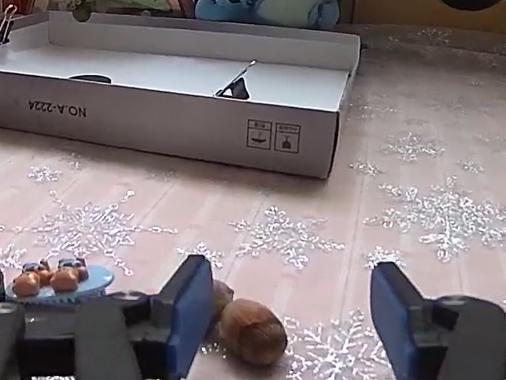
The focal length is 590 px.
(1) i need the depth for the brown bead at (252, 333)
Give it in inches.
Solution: 6.5in
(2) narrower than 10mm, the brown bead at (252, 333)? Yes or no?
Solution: No
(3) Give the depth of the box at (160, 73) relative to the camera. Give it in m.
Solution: 0.454m
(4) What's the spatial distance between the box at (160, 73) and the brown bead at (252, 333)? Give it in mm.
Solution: 321mm
